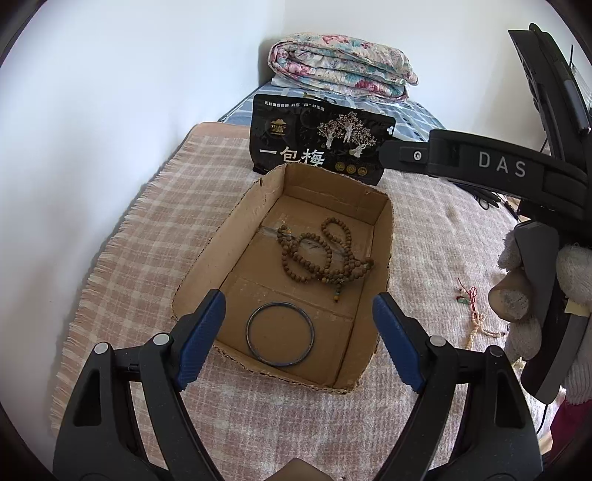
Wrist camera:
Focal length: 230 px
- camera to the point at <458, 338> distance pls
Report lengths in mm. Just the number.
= 223
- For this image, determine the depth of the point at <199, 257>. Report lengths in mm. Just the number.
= 202
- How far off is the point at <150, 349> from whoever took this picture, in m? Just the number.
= 0.062
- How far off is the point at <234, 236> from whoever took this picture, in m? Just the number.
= 0.253
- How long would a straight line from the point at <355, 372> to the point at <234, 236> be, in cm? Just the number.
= 18.8
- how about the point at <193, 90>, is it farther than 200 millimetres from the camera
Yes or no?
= yes
